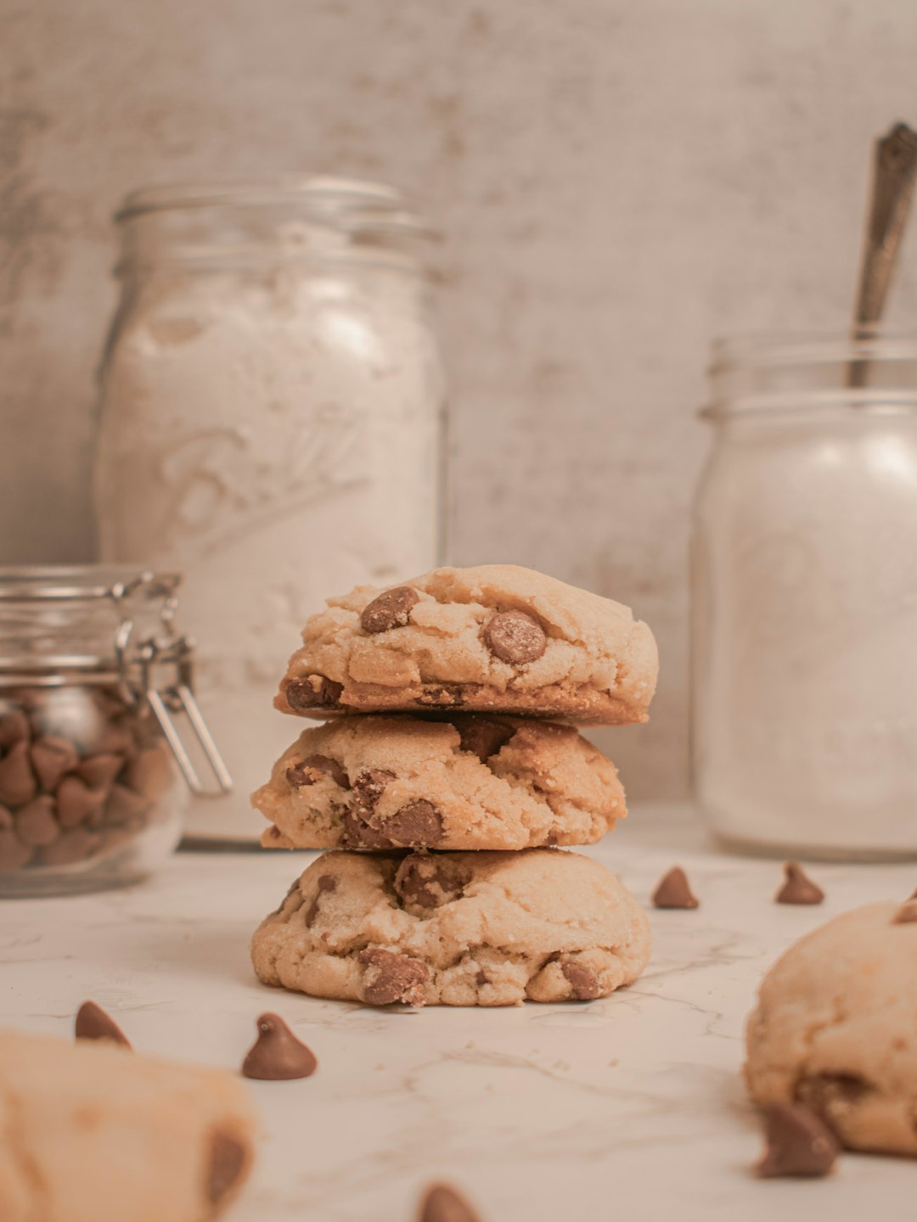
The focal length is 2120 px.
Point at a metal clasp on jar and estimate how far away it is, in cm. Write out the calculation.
Location: (168, 693)
Edge pixels: (121, 585), (214, 796)
Size in pixels = √((214 − 121)² + (796 − 585)²) = 231 px
Real size ≈ 5.5 cm
Depth = focal length × real size / size in pixels = 2120 × 5.5 / 231 = 50.5 cm
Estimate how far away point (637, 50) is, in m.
0.657
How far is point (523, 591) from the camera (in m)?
0.396
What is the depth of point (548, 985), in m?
0.393
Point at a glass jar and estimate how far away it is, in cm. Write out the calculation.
Location: (267, 428)
Edge pixels: (242, 838), (286, 183)
Size in pixels = √((286 − 242)² + (838 − 183)²) = 656 px
Real size ≈ 17.0 cm
Depth = focal length × real size / size in pixels = 2120 × 17.0 / 656 = 54.9 cm
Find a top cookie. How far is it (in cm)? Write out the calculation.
Location: (474, 649)
Edge pixels: (290, 660), (653, 649)
Size in pixels = √((653 − 290)² + (660 − 649)²) = 363 px
Real size ≈ 6.7 cm
Depth = focal length × real size / size in pixels = 2120 × 6.7 / 363 = 39.1 cm
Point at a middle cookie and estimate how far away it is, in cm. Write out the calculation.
Location: (439, 785)
Edge pixels: (252, 796), (619, 785)
Size in pixels = √((619 − 252)² + (796 − 785)²) = 367 px
Real size ≈ 6.9 cm
Depth = focal length × real size / size in pixels = 2120 × 6.9 / 367 = 39.9 cm
